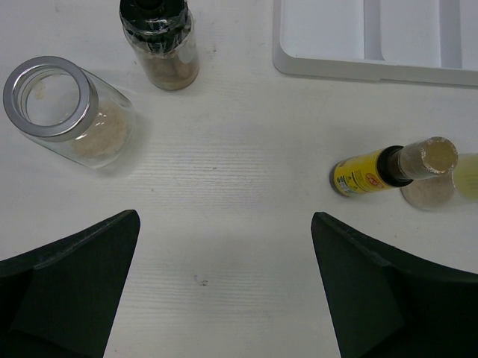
Distance from the end of the fingers to the amber yellow-labelled bottle at (392, 167), please.
A: 6.3 inches
B: 1.3 inches
C: 3.7 inches
D: 2.2 inches
A
